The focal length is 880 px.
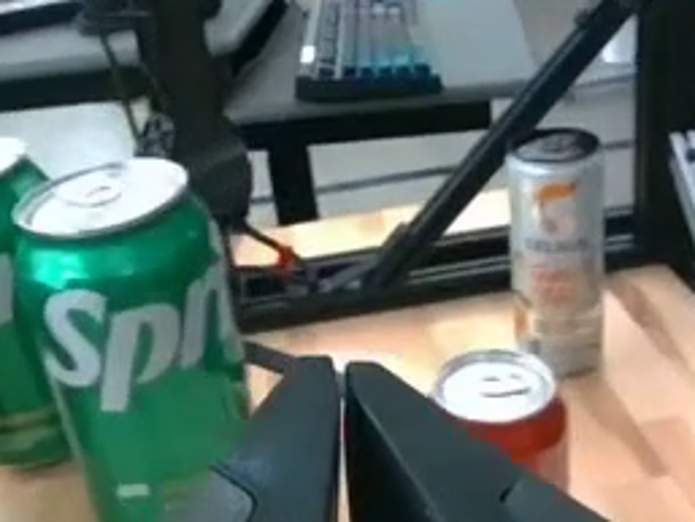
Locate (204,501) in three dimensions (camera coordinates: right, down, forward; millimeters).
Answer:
(-11, 19, 69)

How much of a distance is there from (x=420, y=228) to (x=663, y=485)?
0.25 metres

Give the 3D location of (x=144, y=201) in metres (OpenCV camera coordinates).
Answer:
(-0.061, -0.018, 0.257)

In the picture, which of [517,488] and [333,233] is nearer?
[517,488]

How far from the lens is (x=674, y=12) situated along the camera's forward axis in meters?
0.62

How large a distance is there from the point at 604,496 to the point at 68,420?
33.0 centimetres

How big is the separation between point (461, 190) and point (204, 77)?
8.08 inches

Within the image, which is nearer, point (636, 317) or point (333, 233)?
point (636, 317)

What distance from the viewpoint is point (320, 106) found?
0.95 m

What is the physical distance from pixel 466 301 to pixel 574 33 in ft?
0.69

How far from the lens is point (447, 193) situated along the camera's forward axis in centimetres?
65.9

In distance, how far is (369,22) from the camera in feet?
3.68

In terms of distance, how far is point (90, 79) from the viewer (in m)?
0.99

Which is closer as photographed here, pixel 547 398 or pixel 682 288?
pixel 547 398

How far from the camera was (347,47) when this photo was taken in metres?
1.03

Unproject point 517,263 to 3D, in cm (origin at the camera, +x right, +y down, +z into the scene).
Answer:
(10.7, 0.1, 57.7)

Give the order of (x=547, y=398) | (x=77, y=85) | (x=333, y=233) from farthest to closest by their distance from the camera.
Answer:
(x=77, y=85) → (x=333, y=233) → (x=547, y=398)

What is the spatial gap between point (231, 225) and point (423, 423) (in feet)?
1.93

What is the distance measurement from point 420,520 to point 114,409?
209mm

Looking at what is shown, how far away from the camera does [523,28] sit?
111.9 centimetres

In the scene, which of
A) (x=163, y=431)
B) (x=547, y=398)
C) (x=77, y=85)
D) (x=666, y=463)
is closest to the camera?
(x=163, y=431)

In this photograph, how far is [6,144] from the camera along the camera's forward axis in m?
0.32

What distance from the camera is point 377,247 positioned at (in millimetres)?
716
